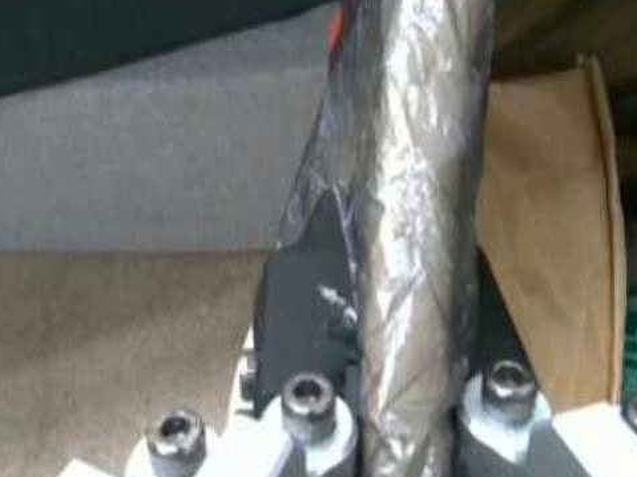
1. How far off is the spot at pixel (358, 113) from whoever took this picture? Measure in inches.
5.1 in
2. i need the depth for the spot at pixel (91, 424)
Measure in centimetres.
43.0 cm
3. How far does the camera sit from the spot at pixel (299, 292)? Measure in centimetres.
11.4 cm
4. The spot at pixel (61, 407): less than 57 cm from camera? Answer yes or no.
Yes
